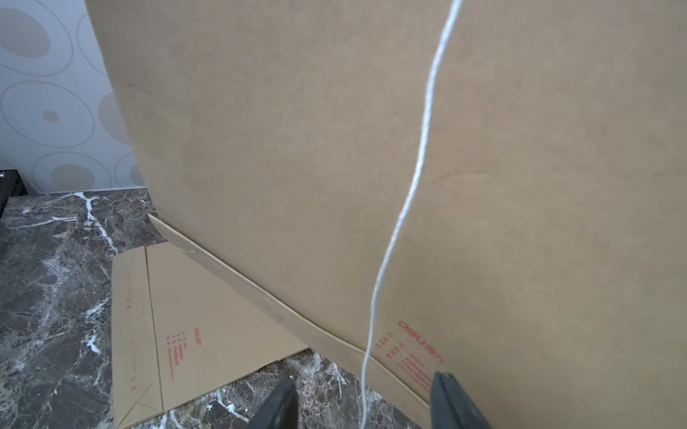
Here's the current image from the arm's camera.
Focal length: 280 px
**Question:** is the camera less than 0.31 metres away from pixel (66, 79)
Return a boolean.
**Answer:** False

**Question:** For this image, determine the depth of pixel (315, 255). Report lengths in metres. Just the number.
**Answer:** 0.136

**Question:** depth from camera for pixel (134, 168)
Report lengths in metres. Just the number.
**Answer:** 0.612

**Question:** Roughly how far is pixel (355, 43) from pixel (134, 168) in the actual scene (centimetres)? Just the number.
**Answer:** 68.2

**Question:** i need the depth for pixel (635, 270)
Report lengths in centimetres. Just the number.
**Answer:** 6.8

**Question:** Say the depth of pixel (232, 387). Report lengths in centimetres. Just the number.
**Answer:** 33.4

